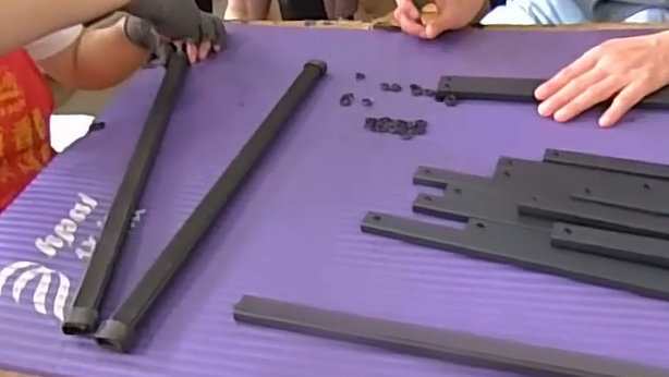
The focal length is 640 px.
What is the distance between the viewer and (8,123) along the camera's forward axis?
868 millimetres

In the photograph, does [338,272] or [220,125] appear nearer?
[338,272]

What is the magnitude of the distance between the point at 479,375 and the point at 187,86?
1.650 ft

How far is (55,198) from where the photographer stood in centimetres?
60.4

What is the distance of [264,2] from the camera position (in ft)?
5.47

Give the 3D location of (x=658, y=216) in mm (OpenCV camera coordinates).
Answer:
(260, 22, 510)

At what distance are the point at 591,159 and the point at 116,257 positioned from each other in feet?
1.42

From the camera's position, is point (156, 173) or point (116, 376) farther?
point (156, 173)

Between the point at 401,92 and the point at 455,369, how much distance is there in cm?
40.2

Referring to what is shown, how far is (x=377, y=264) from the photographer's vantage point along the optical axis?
0.51m

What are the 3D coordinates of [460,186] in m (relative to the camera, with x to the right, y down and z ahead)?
(0.114, -0.001, 0.578)

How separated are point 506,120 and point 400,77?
152 mm

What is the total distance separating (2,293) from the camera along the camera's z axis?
496 millimetres

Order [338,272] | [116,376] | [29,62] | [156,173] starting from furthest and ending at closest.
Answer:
1. [29,62]
2. [156,173]
3. [338,272]
4. [116,376]

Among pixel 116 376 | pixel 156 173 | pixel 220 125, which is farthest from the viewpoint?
pixel 220 125

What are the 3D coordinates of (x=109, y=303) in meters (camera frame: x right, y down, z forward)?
(-0.170, 0.087, 0.480)

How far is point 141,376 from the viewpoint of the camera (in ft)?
1.41

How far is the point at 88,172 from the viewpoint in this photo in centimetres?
64.7

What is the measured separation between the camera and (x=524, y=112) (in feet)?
2.23

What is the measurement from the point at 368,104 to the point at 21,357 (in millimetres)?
440

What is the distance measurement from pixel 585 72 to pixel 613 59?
1.27 inches

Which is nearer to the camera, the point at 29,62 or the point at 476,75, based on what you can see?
the point at 476,75

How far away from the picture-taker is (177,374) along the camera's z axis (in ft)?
1.42
